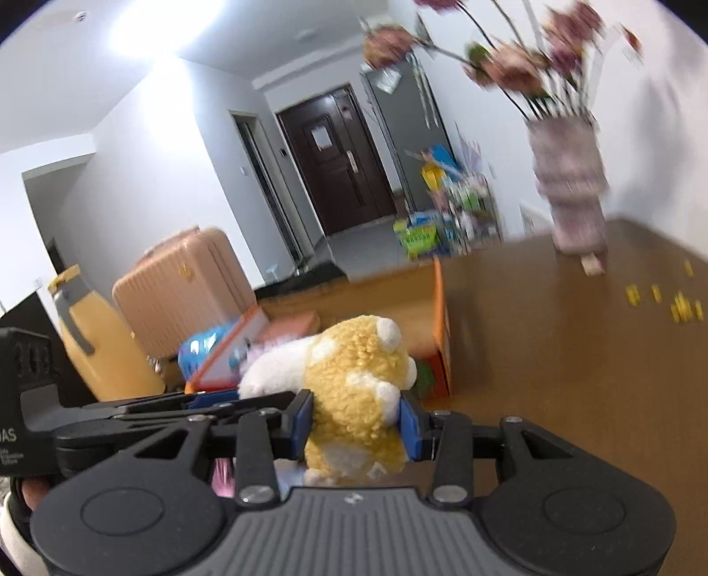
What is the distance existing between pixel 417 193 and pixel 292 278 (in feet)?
6.62

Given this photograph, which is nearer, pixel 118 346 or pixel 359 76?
pixel 118 346

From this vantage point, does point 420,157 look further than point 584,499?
Yes

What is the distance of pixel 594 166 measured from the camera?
37.2 centimetres

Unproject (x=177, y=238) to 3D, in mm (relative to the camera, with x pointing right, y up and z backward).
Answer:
(-388, 178, -628)

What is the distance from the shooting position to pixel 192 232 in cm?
63.3

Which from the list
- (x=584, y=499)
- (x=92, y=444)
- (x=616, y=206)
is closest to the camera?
(x=584, y=499)

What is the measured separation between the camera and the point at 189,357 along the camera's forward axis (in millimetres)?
546

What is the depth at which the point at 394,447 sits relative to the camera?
4.91 inches

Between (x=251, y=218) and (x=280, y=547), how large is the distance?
3.25 meters

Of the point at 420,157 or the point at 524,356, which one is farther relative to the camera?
the point at 420,157

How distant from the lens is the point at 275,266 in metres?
3.24

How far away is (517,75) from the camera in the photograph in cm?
26.3

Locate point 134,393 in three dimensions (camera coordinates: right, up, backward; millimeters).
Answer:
(-410, -135, -501)

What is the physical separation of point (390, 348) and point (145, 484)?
116 mm

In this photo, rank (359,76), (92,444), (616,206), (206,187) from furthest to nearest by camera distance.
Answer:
(359,76)
(206,187)
(616,206)
(92,444)

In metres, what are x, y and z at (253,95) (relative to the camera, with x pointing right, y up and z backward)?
(-1.365, 3.001, -3.512)

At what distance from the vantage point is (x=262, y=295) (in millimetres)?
1375

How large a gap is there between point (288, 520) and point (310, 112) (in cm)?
499.0

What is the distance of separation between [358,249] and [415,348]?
355.8 centimetres

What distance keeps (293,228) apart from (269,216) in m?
0.64

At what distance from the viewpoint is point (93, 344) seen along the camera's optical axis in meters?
0.44

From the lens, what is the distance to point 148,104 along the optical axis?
2.14 m
